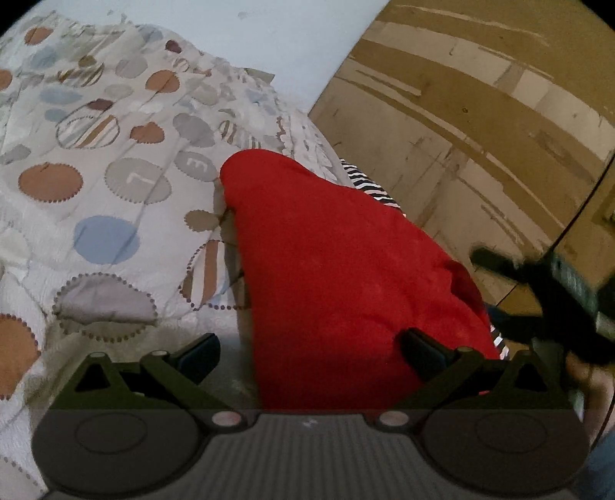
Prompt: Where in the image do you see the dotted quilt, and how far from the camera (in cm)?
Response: (115,184), 19.4 cm

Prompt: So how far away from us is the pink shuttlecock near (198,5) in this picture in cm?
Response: Not in frame.

